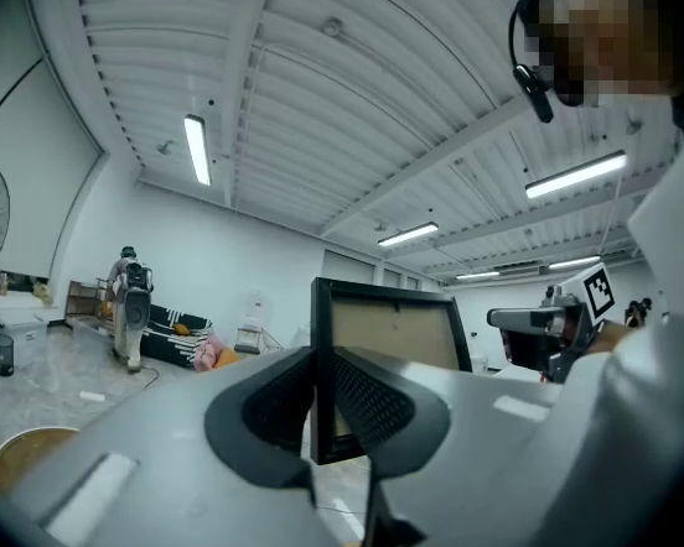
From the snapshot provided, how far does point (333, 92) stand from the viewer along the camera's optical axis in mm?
1172

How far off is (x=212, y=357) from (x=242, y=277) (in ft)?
8.04

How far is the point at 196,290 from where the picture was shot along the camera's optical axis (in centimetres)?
272.8

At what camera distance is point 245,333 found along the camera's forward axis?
9.175ft

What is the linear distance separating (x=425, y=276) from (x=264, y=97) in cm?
602.2

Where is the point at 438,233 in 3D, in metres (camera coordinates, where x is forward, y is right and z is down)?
(3.462, 1.908, -0.775)

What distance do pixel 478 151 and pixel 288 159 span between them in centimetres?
220.1

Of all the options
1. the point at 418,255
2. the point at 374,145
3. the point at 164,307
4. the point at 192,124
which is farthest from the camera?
the point at 418,255

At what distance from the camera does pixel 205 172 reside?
1784mm

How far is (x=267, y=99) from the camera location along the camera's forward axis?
1.23 metres

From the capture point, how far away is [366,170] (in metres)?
2.11

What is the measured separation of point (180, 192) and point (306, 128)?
280.9 cm

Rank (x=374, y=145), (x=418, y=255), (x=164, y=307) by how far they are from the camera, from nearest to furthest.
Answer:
1. (x=374, y=145)
2. (x=164, y=307)
3. (x=418, y=255)

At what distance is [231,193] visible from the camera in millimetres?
2675

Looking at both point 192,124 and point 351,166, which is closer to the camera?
point 192,124

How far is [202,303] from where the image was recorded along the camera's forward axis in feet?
9.06

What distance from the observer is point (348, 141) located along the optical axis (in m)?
1.71

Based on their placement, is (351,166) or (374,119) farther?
(351,166)

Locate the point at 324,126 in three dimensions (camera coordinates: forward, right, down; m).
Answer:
(1.549, -0.157, -1.467)

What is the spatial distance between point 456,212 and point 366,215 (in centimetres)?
149.6

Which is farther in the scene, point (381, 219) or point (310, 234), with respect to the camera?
point (310, 234)

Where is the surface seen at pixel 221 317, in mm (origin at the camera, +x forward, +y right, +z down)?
(2904, -2123, 812)

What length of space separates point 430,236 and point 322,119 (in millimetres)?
3074
